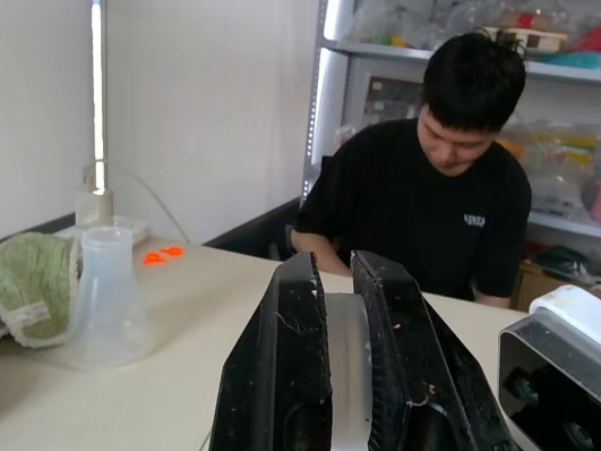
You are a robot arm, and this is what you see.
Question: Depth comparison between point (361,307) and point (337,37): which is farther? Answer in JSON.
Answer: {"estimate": "point (337,37)"}

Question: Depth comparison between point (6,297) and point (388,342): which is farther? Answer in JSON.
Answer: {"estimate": "point (6,297)"}

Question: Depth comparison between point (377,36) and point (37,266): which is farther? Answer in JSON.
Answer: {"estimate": "point (377,36)"}

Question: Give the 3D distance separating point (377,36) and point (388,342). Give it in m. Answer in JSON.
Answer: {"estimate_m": 1.709}

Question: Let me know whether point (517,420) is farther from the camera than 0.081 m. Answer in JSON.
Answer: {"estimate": true}

